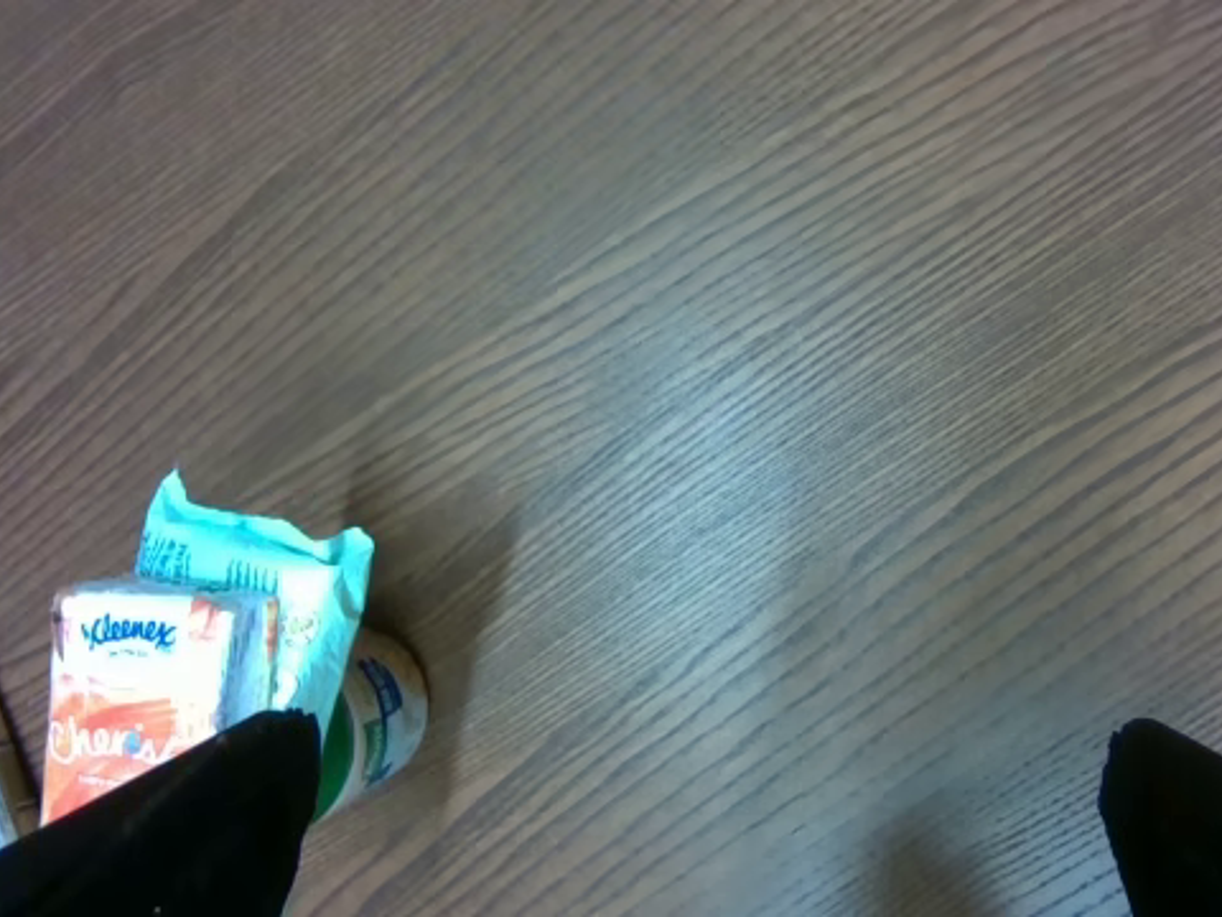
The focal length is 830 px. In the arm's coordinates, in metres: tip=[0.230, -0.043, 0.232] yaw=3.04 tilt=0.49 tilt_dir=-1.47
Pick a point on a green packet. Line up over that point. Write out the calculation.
Green packet: at (215, 548)
Spot straight below the gripper: (781, 572)
Gap right in the image ~ -0.170 m
Gap up in the image ~ 0.014 m
Image right, in the arm's axes = (cos(yaw), sin(yaw)) = (cos(3.04), sin(3.04)) = (-0.995, 0.101)
Image up, in the arm's axes = (-sin(yaw), cos(yaw)) = (-0.101, -0.995)
Move = gap right * image right + gap up * image up = -0.170 * (-0.995, 0.101) + 0.014 * (-0.101, -0.995) = (0.168, -0.031) m
Goal = tip + move = (0.230, -0.043) + (0.168, -0.031) = (0.398, -0.074) m
Length of the move = sqrt(0.168**2 + (-0.031)**2) = 0.171 m
Lined up before the move (within 0.02 m)? 0.171 >= 0.02, so no
